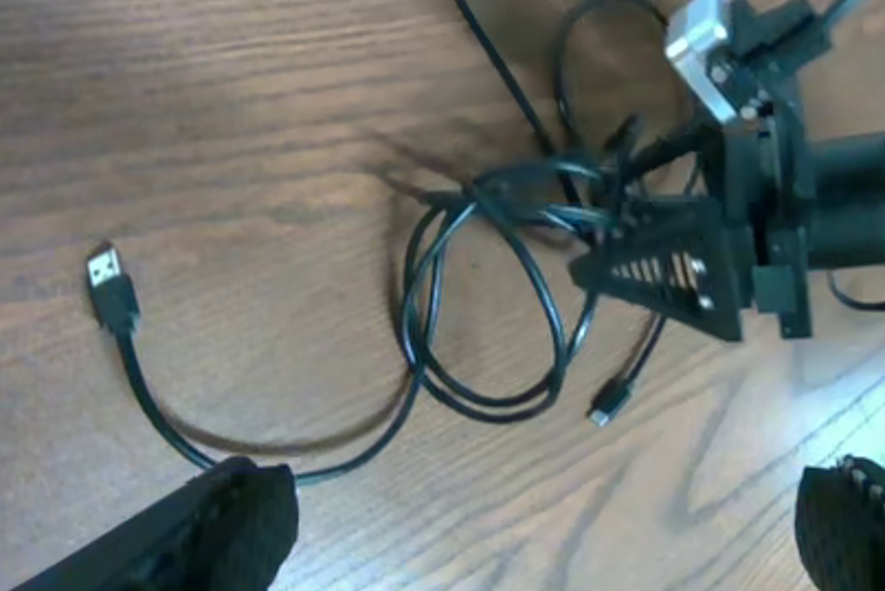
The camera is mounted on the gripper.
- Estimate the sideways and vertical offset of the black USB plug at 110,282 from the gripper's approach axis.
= Left: 16.9 cm and down: 6.0 cm
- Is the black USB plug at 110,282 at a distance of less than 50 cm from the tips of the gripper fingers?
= Yes
